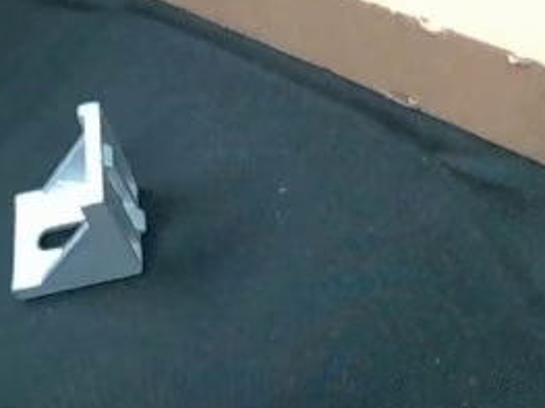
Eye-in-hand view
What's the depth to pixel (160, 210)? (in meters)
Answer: 0.249 m
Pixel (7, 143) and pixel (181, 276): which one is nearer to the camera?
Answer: pixel (181, 276)
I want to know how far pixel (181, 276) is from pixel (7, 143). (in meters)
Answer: 0.086 m
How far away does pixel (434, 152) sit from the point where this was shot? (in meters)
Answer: 0.248 m
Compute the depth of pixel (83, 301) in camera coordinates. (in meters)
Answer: 0.235 m
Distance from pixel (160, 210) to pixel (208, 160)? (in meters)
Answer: 0.023 m
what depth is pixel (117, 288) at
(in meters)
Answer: 0.236 m
